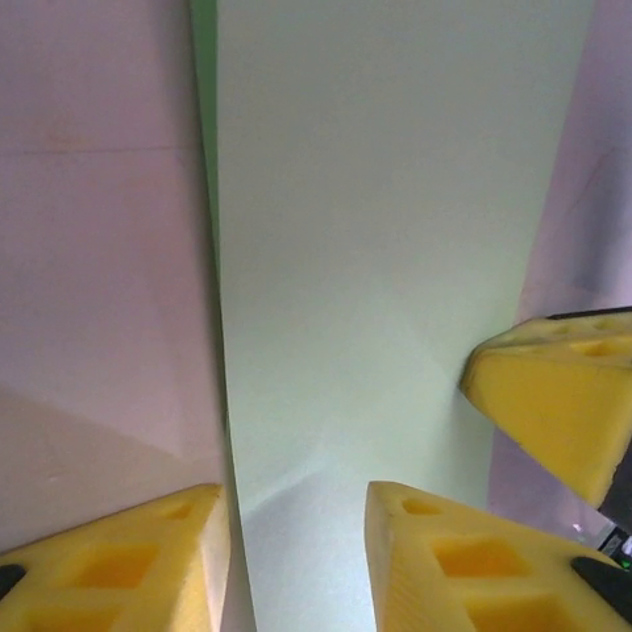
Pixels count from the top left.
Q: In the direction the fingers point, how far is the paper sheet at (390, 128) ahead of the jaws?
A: approximately 28 mm
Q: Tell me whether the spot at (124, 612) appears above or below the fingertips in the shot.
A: below
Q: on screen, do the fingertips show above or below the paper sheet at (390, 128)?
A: below
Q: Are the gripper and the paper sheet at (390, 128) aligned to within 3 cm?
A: no
